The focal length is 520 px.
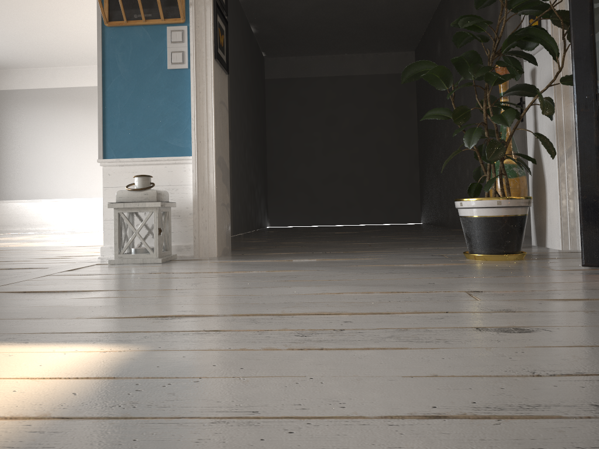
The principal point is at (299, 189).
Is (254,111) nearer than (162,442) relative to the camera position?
No

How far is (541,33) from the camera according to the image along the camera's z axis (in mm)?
2339

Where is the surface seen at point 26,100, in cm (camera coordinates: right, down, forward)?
(-497, -162, 943)

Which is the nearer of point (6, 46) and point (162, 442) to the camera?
point (162, 442)

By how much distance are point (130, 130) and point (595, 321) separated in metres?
2.67

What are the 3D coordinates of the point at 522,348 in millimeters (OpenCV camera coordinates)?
(392, 280, 908)

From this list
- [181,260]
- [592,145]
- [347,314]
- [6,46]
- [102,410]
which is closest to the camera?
[102,410]

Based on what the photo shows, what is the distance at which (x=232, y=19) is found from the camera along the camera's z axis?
6.16 meters

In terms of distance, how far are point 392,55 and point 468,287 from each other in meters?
7.96

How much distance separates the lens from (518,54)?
257 centimetres

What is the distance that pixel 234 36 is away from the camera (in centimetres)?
624

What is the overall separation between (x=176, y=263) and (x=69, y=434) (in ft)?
6.98

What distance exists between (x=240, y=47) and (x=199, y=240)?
4.25 meters

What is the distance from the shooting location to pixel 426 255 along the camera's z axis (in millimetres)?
2751

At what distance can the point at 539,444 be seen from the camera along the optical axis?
1.78 feet

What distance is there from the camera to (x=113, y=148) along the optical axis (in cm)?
311

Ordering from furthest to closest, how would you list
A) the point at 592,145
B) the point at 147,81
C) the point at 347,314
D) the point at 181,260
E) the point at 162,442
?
the point at 147,81, the point at 181,260, the point at 592,145, the point at 347,314, the point at 162,442

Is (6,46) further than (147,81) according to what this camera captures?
Yes

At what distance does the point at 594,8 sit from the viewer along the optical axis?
1986 mm

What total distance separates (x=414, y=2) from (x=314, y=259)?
528 cm

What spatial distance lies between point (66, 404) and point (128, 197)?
2163 mm

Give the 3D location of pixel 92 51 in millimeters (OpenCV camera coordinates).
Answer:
(-3439, -2280, 8583)

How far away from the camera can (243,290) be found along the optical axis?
65.8 inches
